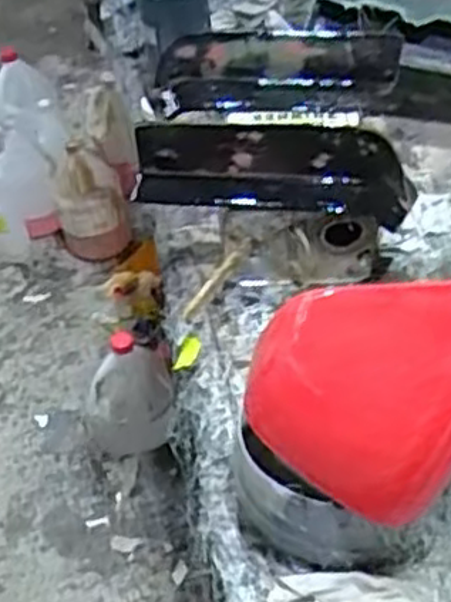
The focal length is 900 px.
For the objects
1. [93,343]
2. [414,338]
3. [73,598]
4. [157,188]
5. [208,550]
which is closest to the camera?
[414,338]

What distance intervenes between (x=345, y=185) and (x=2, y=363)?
1.14 metres

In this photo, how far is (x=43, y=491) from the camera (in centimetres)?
163.0

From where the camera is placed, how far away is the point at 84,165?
187.5 centimetres

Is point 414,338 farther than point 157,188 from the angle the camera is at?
No

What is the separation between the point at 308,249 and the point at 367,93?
0.20 metres

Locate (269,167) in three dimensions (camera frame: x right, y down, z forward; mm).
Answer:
(43, -129, 873)

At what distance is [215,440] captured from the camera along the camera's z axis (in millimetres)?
801

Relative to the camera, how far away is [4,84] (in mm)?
2068

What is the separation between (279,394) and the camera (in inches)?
25.65

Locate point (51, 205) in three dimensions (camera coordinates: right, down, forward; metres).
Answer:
(-0.385, -0.210, 2.005)

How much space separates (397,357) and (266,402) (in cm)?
11.2

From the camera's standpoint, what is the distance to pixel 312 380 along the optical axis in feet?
2.07

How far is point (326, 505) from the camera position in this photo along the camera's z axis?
24.86 inches

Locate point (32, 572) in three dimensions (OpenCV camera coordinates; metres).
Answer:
(-0.330, 0.463, 1.516)

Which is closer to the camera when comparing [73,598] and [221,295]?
[221,295]

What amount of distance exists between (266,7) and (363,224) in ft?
1.80

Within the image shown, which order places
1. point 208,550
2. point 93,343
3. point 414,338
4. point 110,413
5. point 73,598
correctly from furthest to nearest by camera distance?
point 93,343 → point 110,413 → point 73,598 → point 208,550 → point 414,338

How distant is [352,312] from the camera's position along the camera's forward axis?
2.040 feet

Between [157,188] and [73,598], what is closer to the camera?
[157,188]

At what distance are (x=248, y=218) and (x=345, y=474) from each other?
1.122 feet

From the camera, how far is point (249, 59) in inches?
38.09

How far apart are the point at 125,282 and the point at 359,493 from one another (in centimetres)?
119.6
